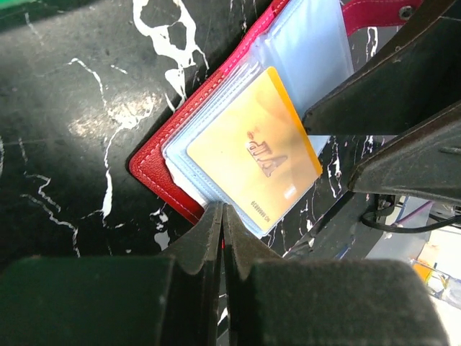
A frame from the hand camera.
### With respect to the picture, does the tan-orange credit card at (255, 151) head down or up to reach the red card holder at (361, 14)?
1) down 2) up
2

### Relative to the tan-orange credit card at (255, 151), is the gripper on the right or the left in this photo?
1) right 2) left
2

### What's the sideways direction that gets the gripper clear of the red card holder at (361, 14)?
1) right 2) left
2

